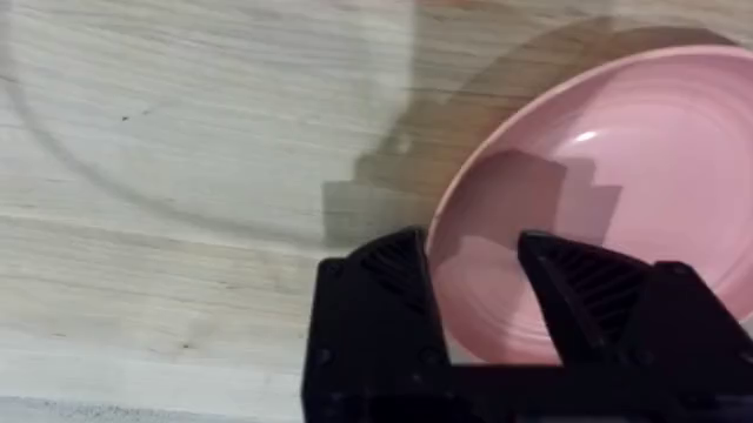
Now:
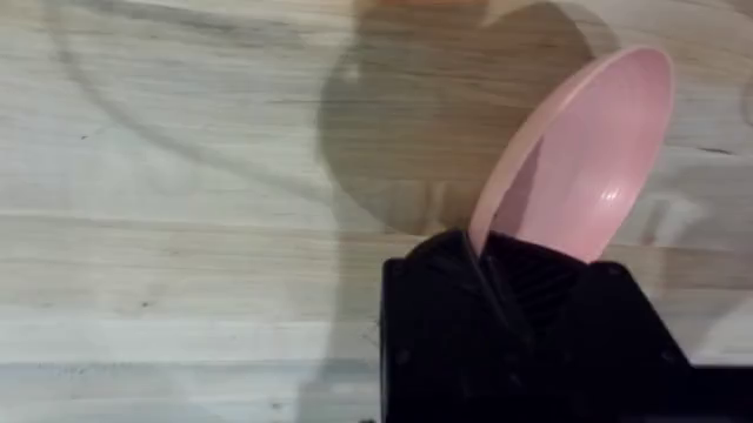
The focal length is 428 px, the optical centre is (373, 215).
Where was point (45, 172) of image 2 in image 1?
[66, 164]
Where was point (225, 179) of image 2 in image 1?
[316, 195]
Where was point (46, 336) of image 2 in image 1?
[57, 371]
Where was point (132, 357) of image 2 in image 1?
[162, 404]
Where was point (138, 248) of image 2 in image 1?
[184, 276]
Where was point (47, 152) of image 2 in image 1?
[70, 136]
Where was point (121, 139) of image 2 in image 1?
[177, 126]
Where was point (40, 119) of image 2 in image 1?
[63, 87]
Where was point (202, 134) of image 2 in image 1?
[295, 128]
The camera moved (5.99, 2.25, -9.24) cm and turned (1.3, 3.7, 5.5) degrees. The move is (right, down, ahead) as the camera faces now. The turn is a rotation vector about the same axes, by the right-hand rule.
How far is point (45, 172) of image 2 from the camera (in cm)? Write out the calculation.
Same point in image 1: (66, 164)
Lens distortion: small
With the camera's turn undone = (66, 164) rotated by (-1.3, -3.7, -5.5) degrees = (19, 204)
Shift in y = 204 - 172 = 32 px
Pixels from centre = 204 - 215 = -11 px
Depth = (focal length * move down - pixels from centre * move ahead) / shift = (428 * 2.25 - (-11) * (-9.24)) / 32 = (963 - 101.64) / 32 = 861.36 / 32 = 26.9 cm
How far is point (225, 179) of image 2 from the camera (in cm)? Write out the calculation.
Same point in image 1: (316, 195)
Lens distortion: small
With the camera's turn undone = (316, 195) rotated by (-1.3, -3.7, -5.5) degrees = (286, 211)
Shift in x = 286 - 225 = 61 px
Pixels from centre = 286 - 373 = -87 px
Depth = (focal length * move right - pixels from centre * move ahead) / shift = (428 * 5.99 - (-87) * (-9.24)) / 61 = (2563.72 - 803.88) / 61 = 1759.84 / 61 = 28.8 cm
